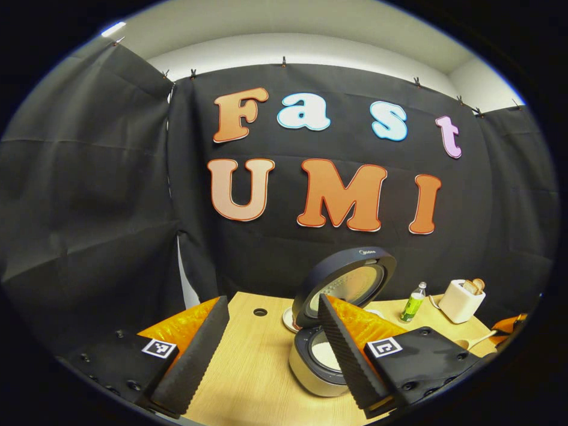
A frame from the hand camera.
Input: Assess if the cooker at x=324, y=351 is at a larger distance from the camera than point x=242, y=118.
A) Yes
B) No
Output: B) No
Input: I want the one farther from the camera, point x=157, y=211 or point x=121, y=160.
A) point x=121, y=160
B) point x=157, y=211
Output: B) point x=157, y=211
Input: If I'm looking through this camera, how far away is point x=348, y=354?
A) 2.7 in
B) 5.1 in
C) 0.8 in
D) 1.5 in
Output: A) 2.7 in
